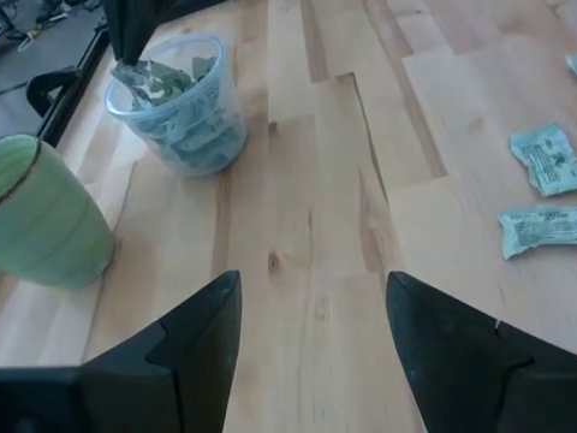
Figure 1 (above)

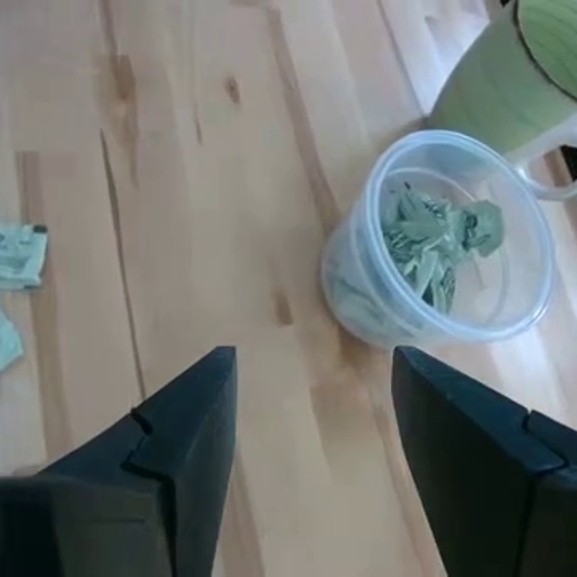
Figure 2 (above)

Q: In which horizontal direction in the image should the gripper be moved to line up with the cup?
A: Right
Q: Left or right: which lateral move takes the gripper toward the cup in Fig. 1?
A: Left
